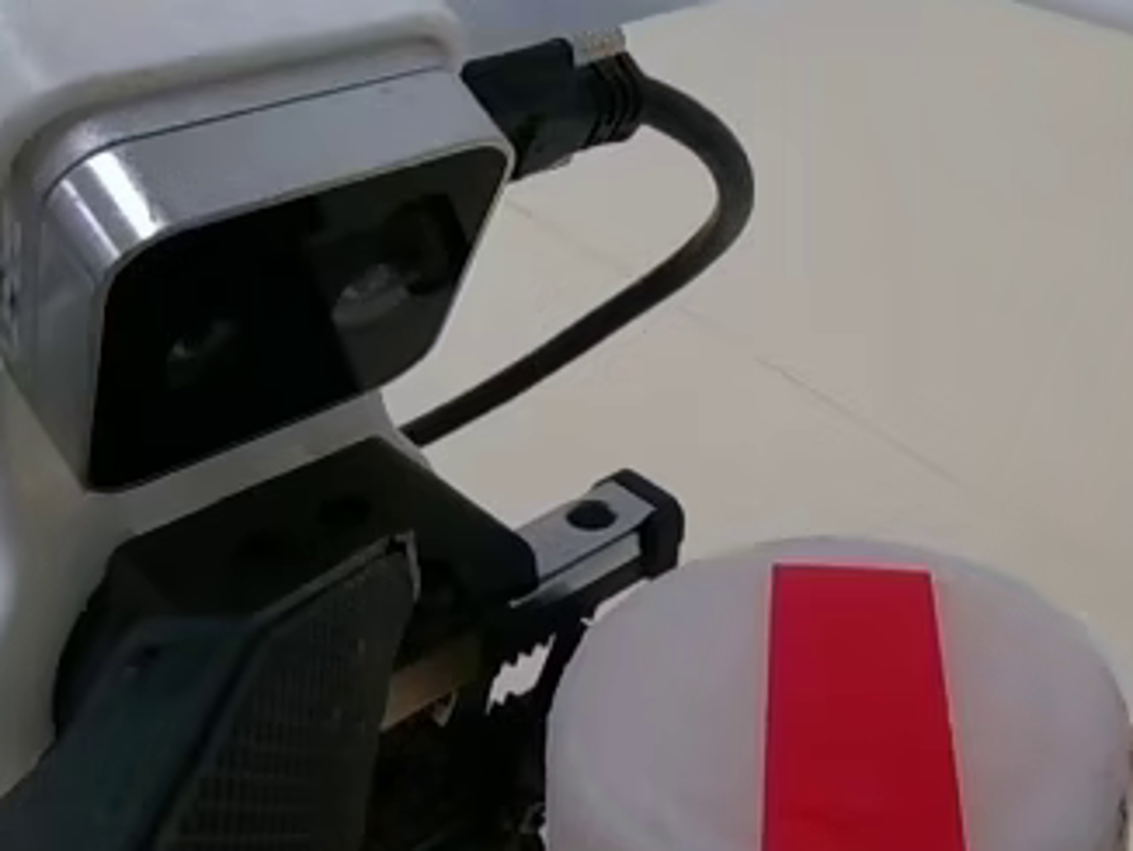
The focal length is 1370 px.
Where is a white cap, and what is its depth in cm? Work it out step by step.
Position in the image: (842, 765)
Edge pixels: (550, 844), (1124, 844)
Span in the image = 1124 - 550 = 574 px
Actual span ≈ 3.8 cm
Distance from the camera = focal length · actual span / span in the image = 1370 · 3.8 / 574 = 9.1 cm
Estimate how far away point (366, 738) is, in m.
0.091
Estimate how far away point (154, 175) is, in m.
0.111
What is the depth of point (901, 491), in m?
0.402
